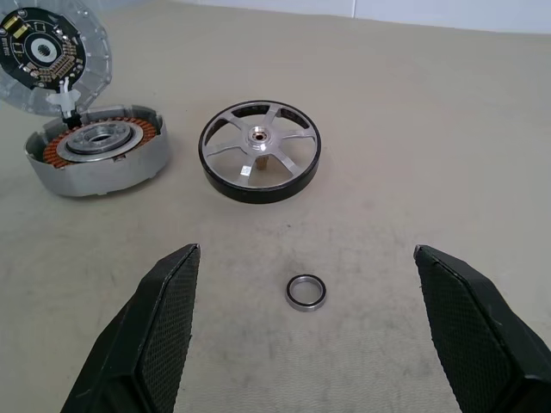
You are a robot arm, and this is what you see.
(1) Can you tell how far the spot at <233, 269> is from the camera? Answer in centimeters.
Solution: Roughly 18.5 centimeters.
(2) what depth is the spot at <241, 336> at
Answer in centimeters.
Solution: Roughly 15.5 centimeters.
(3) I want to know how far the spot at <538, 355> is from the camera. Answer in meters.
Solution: Roughly 0.062 meters.
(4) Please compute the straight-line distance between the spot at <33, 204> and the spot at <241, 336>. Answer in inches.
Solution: Roughly 7.1 inches.
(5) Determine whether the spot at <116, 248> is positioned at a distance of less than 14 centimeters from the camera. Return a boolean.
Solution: False
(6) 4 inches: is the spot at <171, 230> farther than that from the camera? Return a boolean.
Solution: True
